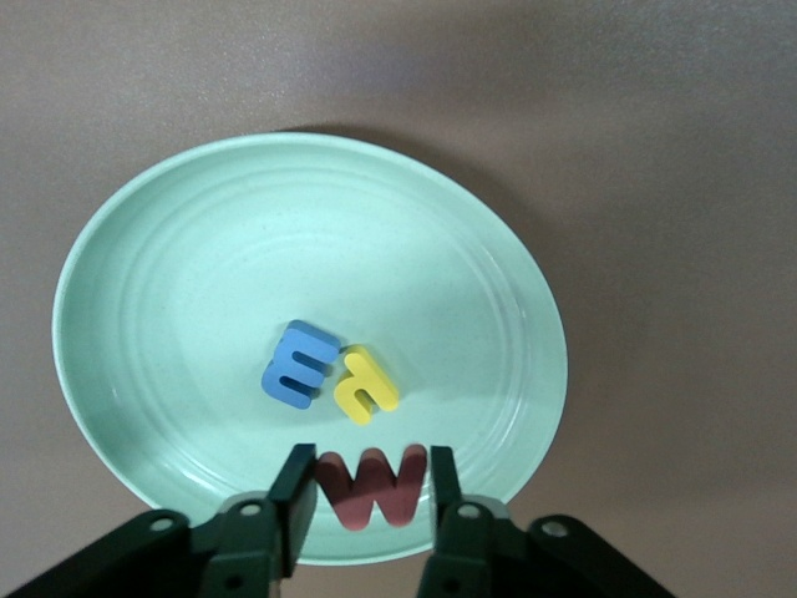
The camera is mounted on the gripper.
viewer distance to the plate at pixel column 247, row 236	18.5cm.
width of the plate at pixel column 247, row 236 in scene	18.7cm.
